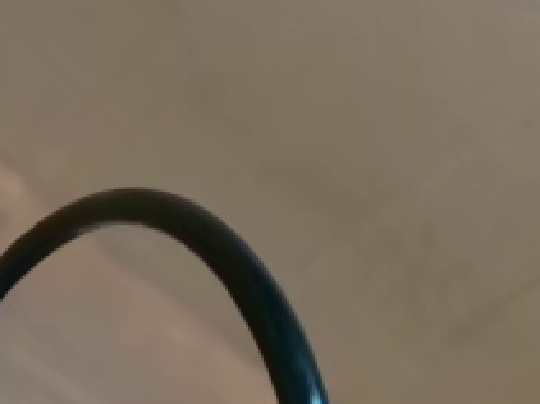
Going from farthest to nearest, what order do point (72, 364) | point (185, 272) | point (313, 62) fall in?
1. point (185, 272)
2. point (72, 364)
3. point (313, 62)

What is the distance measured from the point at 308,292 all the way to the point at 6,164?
0.292 metres

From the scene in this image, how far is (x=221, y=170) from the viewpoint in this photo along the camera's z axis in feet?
2.361

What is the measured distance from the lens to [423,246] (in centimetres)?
70.6

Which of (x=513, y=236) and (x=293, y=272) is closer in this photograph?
(x=513, y=236)

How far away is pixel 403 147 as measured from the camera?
661 mm

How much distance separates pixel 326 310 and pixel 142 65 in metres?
0.272

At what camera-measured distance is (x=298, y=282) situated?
76.2cm

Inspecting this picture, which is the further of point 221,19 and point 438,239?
point 438,239

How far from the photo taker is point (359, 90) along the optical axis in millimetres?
647

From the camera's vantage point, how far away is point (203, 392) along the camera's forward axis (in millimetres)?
756

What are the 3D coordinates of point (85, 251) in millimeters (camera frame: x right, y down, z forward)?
(-165, 47, 770)

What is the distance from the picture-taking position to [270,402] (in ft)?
2.623

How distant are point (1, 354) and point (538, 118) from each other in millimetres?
447

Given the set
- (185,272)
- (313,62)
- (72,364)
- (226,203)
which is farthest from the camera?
(185,272)

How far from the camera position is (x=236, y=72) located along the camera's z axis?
0.668m

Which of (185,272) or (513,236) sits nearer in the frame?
(513,236)

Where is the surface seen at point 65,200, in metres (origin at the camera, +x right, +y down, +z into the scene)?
(-0.184, 0.001, 0.780)

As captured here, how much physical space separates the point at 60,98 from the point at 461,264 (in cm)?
36.6

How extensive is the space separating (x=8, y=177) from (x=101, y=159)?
8.8cm

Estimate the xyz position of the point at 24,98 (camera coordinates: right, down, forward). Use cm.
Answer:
(-20.5, -8.5, 73.4)

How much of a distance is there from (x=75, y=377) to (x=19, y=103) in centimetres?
23.8

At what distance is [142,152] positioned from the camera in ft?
2.401
